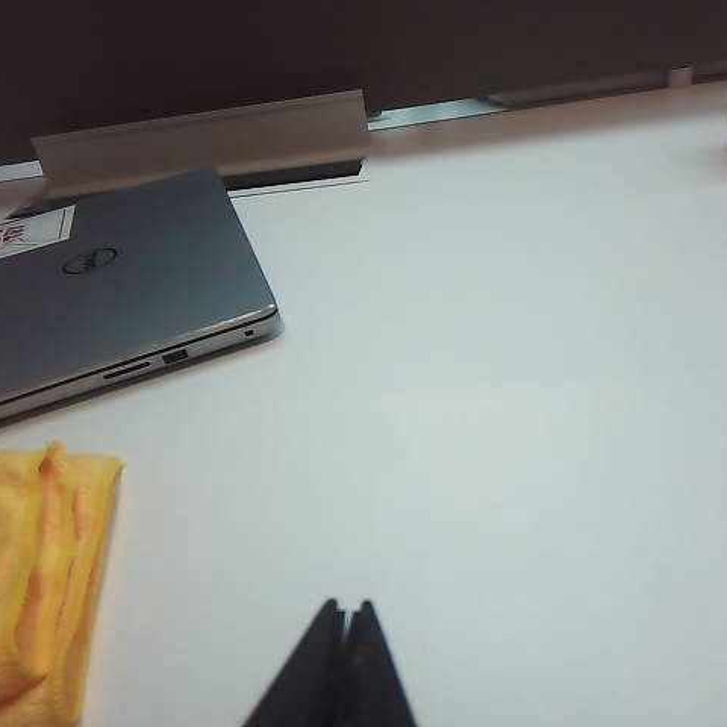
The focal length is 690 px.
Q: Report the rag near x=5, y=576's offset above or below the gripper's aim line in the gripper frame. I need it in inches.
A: Down 5.1 inches
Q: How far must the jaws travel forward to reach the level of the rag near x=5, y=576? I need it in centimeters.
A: 11.9 centimeters
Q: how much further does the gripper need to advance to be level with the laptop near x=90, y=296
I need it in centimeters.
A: 35.8 centimeters
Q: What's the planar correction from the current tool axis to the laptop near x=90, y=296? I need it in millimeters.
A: Left 220 millimeters, down 127 millimeters
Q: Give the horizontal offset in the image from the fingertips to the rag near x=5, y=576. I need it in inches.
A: Left 6.0 inches
